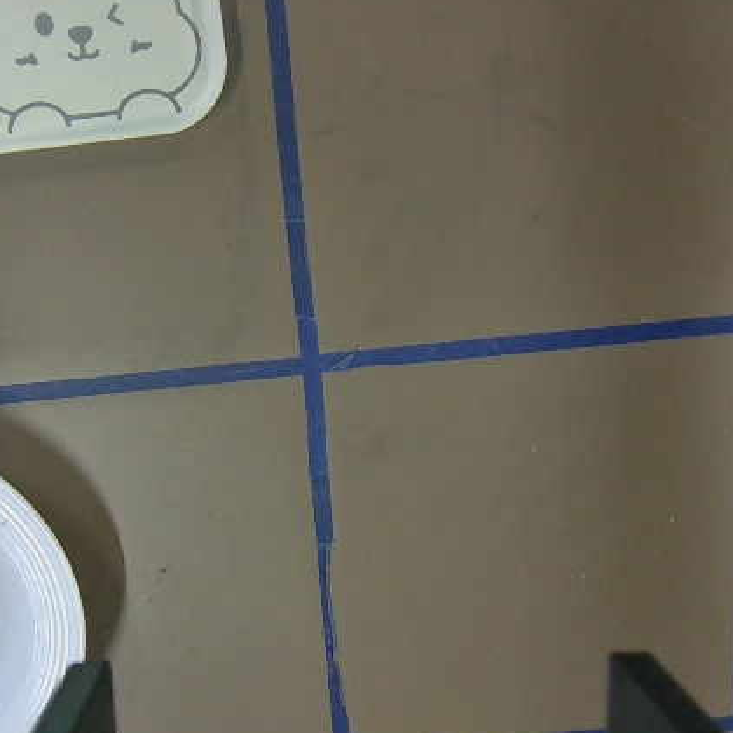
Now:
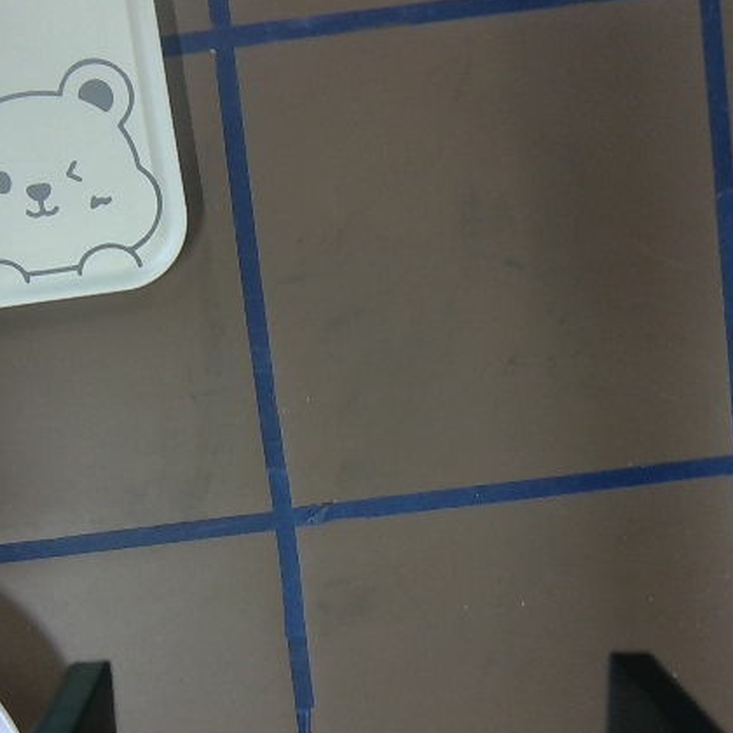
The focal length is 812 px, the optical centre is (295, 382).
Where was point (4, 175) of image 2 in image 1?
[46, 16]
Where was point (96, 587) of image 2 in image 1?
[132, 425]
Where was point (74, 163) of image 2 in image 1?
[115, 6]
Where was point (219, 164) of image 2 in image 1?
[258, 11]
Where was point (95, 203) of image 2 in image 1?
[135, 47]
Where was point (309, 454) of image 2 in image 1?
[337, 303]
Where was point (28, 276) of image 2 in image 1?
[69, 120]
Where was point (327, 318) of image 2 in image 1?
[359, 169]
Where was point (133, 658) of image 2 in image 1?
[165, 493]
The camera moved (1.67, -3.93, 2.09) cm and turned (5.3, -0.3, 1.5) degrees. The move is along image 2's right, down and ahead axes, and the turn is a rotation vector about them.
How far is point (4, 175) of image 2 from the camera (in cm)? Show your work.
Same point in image 1: (46, 16)
Lens distortion: small
Corrected for the turn = (46, 16) rotated by (-5.3, 0.3, -1.5) degrees = (51, 110)
Parallax in y = 110 - 175 = -65 px
Pixels from centre = 110 - 382 = -272 px
Depth = (focal length * move down - pixels from centre * move ahead) / parallax = (812 * (-3.93) - (-272) * 2.09) / (-65) = (-3191.16 - (-568.48)) / (-65) = -2622.68 / (-65) = 40.3 cm
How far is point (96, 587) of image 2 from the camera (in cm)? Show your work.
Same point in image 1: (132, 425)
Lens distortion: small
Corrected for the turn = (132, 425) rotated by (-5.3, 0.3, -1.5) degrees = (137, 505)
Parallax in y = 505 - 587 = -82 px
Pixels from centre = 505 - 382 = 123 px
Depth = (focal length * move down - pixels from centre * move ahead) / parallax = (812 * (-3.93) - 123 * 2.09) / (-82) = (-3191.16 - 257.07) / (-82) = -3448.23 / (-82) = 42.1 cm
